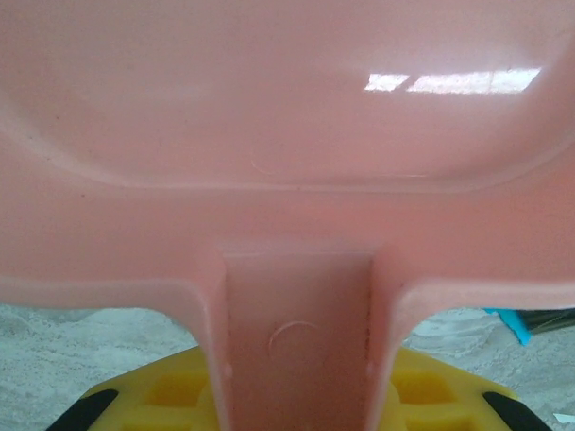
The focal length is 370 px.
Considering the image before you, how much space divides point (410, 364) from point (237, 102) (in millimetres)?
60

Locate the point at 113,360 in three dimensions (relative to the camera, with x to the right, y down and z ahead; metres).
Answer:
(-0.134, 0.112, 0.286)

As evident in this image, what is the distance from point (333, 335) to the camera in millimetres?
55

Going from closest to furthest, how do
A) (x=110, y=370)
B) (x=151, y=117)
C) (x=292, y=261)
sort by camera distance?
(x=292, y=261) → (x=151, y=117) → (x=110, y=370)

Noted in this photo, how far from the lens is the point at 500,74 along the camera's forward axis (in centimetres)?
6.8

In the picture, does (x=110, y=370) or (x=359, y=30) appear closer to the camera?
(x=359, y=30)

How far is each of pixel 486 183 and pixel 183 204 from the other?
0.06m

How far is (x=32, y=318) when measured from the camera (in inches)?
11.21

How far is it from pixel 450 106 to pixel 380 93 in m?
0.01

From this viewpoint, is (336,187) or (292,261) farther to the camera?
(336,187)

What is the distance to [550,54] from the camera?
6.7 centimetres

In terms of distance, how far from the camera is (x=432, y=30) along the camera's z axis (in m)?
0.07

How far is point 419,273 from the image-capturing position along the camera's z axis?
0.05 meters

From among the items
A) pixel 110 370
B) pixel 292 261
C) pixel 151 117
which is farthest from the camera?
pixel 110 370

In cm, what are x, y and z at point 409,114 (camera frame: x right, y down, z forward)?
(2.4, -2.0, 7.1)

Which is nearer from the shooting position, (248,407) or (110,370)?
(248,407)

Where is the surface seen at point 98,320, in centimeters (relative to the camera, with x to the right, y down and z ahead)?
(-14.8, 8.3, 29.1)

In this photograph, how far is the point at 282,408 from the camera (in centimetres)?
6.0

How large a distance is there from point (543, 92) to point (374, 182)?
3.6 cm

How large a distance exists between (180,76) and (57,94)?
0.03m

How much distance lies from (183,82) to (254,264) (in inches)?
1.59

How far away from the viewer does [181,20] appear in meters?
0.07

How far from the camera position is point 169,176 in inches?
2.98
